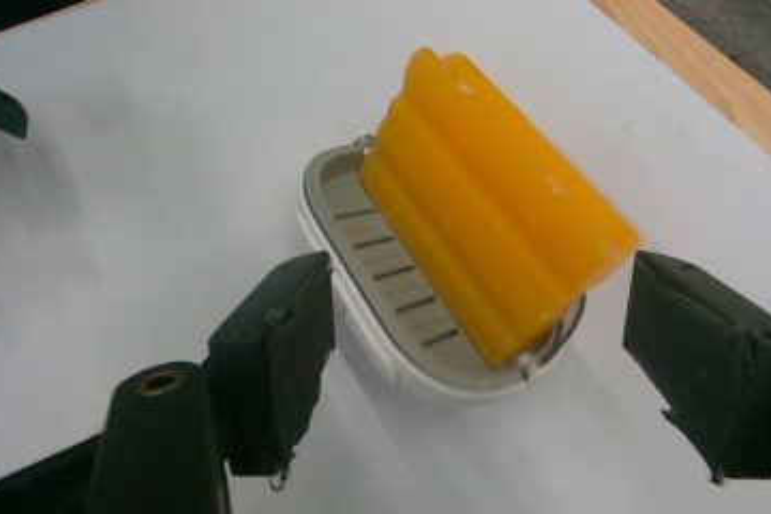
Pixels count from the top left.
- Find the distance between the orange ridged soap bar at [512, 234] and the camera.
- About 6.5 inches from the camera.
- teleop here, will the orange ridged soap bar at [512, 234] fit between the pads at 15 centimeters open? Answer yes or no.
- yes
